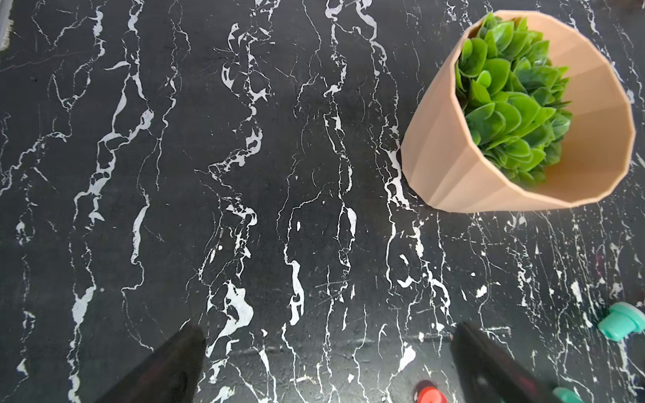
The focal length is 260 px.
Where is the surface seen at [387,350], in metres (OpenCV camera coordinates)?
(0.059, 0.126, 0.238)

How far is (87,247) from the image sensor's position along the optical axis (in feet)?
0.748

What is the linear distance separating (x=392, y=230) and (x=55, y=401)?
0.299 meters

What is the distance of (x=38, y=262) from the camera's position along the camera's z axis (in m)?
0.222

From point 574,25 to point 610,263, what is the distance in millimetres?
304

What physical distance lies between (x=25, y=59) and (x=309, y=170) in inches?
11.37

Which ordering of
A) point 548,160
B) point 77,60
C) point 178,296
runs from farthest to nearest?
point 77,60 > point 178,296 > point 548,160

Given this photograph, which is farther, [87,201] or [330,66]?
[330,66]

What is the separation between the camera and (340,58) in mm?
289

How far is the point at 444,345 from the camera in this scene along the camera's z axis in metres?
0.244

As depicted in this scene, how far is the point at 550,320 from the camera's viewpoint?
259 mm

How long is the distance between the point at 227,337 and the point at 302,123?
19.9cm

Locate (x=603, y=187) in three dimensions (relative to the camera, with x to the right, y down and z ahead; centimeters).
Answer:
(17.9, -0.8, 15.8)

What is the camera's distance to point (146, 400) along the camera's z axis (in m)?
0.071

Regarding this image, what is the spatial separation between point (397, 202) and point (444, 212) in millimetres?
53

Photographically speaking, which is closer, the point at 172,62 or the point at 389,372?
the point at 389,372

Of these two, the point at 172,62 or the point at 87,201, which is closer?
the point at 87,201

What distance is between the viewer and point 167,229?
9.33 inches

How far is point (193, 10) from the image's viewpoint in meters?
0.279

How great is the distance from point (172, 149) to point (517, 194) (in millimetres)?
282

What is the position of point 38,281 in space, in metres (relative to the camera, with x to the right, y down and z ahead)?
(-0.231, 0.061, 0.220)

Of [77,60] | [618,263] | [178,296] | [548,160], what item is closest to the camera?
[548,160]

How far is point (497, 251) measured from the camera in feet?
0.874
